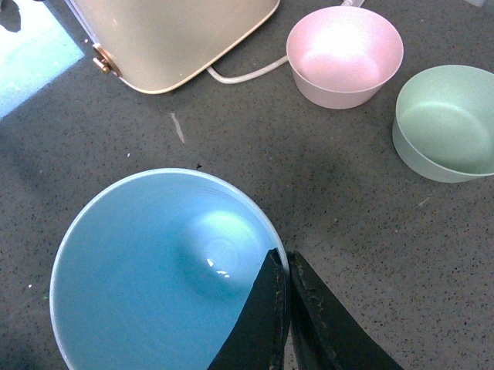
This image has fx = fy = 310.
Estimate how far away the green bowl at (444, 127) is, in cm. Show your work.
Real size ≈ 11.2 cm
Edge pixels: (443, 65), (443, 182)
Size in the image = 182 - 65 = 117 px
Distance = focal length × real size / size in the image = 310 × 11.2 / 117 = 29.7 cm
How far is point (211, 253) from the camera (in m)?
0.173
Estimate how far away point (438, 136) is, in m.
0.307
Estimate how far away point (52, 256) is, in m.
0.314
